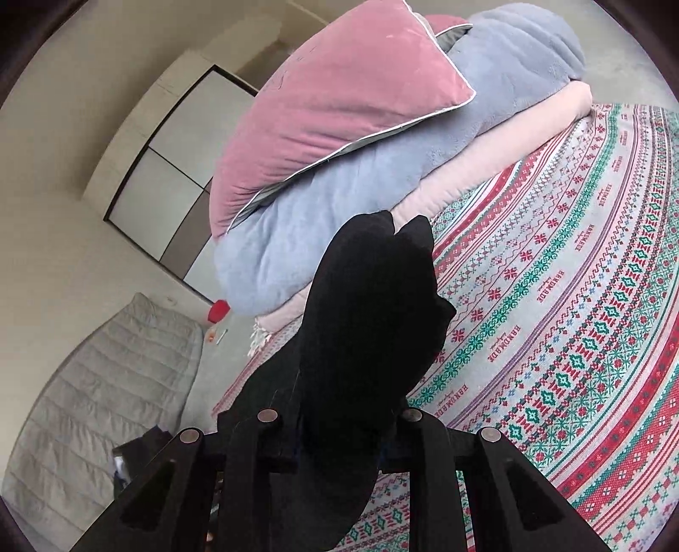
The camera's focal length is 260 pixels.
Find the distance between the pale pink blanket @ (501, 145) and the camera. (Unit: cm) Answer in JSON.

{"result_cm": 30.8}

What's the depth to the spot at pixel (491, 360)? (Unit: cm) Answer in JSON.

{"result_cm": 22.3}

What distance is the pink pillow @ (340, 98) from the camera at? (Unit: cm) Answer in JSON.

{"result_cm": 30.5}

Which is farther away in this picture, the wardrobe @ (170, 161) or the blue-grey blanket @ (382, 183)? Answer in JSON.

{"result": "wardrobe"}

How do the spot at pixel (454, 139) and the spot at pixel (217, 142) compare, which is closer to the camera? Answer in JSON.

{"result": "spot at pixel (454, 139)"}

The spot at pixel (205, 263): more than 400 cm from the lens or not? Answer in JSON.

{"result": false}

